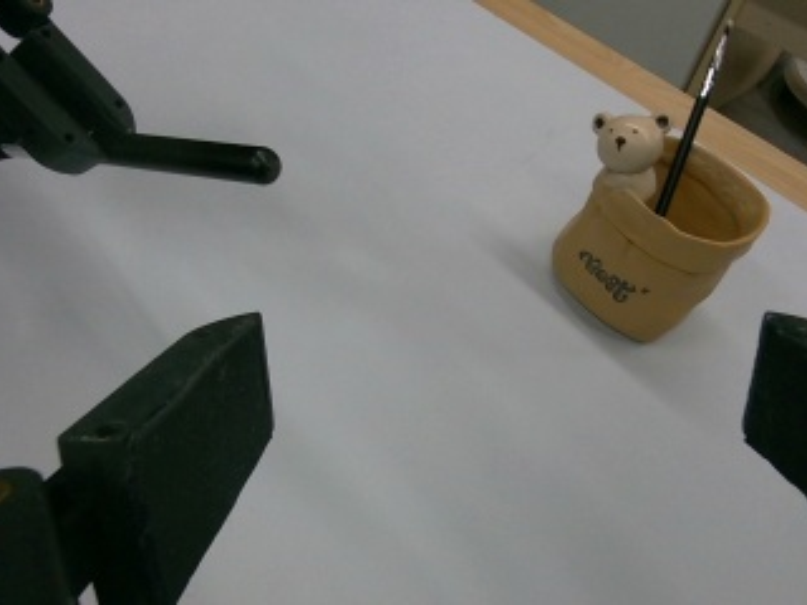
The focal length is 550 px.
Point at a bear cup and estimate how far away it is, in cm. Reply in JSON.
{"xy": [649, 260], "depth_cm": 24.7}
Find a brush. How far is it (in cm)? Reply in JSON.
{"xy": [195, 157], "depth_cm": 17.4}
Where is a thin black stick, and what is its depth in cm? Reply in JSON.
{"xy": [687, 149], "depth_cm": 26.6}
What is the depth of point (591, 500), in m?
0.232
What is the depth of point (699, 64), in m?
1.392
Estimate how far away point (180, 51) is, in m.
0.394
